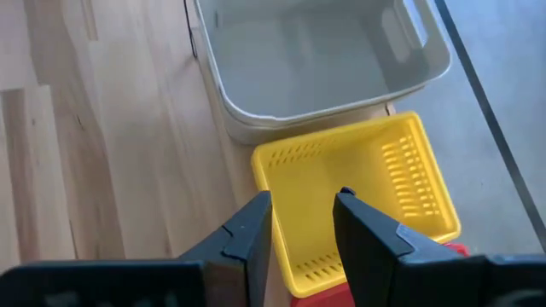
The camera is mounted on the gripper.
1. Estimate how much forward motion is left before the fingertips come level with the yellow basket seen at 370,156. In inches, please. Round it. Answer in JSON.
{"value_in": 7}
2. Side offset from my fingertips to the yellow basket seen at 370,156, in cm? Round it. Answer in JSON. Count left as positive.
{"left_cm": -9}
